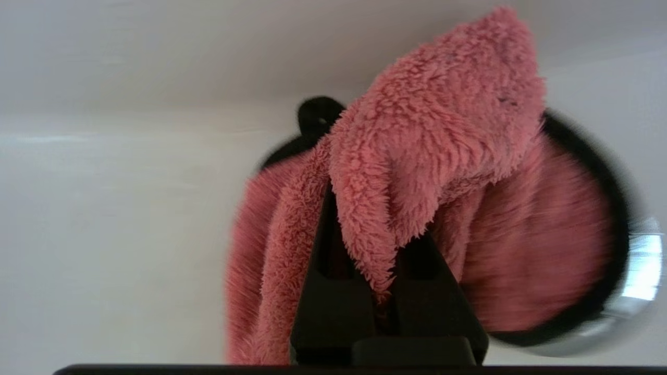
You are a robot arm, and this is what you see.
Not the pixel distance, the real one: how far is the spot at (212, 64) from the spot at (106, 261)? Around 11.3 cm.
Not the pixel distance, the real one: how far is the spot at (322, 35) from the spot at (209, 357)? Around 16.1 cm.
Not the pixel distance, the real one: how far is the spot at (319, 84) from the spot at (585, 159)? Around 11.8 cm.
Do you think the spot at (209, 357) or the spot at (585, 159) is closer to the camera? The spot at (585, 159).
